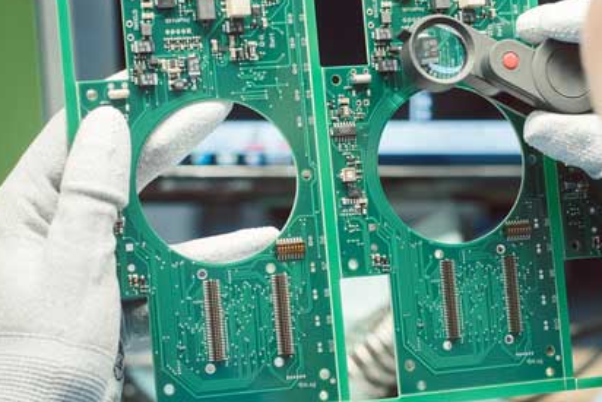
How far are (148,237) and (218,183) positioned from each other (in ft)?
1.17

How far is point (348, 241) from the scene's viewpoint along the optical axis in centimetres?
90

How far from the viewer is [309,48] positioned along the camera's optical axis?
900mm

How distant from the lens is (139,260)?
87 cm

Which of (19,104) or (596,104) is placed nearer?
(596,104)

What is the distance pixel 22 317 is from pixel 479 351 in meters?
0.27

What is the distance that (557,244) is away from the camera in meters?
0.90

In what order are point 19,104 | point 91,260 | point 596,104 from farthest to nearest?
1. point 19,104
2. point 91,260
3. point 596,104

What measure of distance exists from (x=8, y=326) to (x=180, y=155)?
15 centimetres

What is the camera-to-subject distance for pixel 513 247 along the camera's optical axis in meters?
0.91

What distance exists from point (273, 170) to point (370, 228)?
315 millimetres

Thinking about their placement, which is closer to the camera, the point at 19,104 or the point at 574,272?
the point at 574,272

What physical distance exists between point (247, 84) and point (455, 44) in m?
0.12

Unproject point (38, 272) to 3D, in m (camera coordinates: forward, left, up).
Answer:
(0.82, 0.14, -0.04)

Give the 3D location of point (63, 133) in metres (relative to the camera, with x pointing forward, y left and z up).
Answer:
(0.87, 0.13, 0.04)

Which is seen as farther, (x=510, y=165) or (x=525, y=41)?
(x=510, y=165)

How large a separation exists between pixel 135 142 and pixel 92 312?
0.35 ft

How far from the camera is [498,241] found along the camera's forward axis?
91 cm

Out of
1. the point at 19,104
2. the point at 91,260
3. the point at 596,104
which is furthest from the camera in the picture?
the point at 19,104

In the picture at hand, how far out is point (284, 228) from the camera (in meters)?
0.90

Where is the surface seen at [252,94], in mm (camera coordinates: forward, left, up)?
(898, 28, 62)

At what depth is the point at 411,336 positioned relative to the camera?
2.96 feet

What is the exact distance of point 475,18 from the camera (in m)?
0.90
